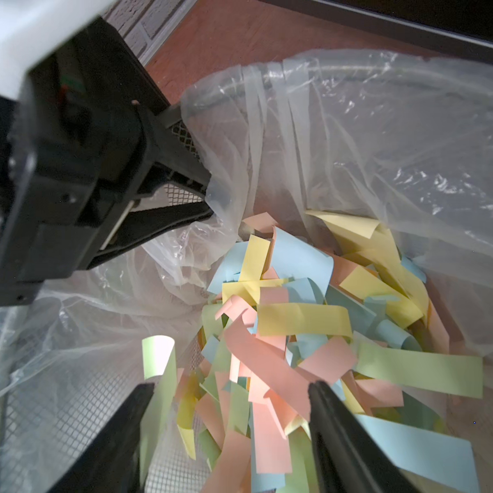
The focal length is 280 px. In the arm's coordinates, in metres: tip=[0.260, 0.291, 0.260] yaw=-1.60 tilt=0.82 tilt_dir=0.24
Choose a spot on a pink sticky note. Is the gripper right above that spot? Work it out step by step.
Pink sticky note: at (271, 444)
Going straight down, the gripper lands at: (269, 376)
Offset right in the picture ≈ 0.000 m
Offset up in the picture ≈ -0.031 m
Picture right, in the arm's axes = (cos(yaw), sin(yaw)) = (cos(-1.60), sin(-1.60)) = (-0.029, -1.000)
Picture up, in the arm's axes = (-sin(yaw), cos(yaw)) = (1.000, -0.029)
Move = offset right * picture right + offset up * picture up = 0.000 * (-0.029, -1.000) + (-0.031) * (1.000, -0.029) = (-0.031, 0.001) m
Target = tip + move = (0.260, 0.291) + (-0.031, 0.001) = (0.229, 0.292) m
Length of the move = sqrt((-0.031)^2 + 0.001^2) = 0.031 m
Lined up (within 0.02 m)? 0.031 >= 0.02, so no
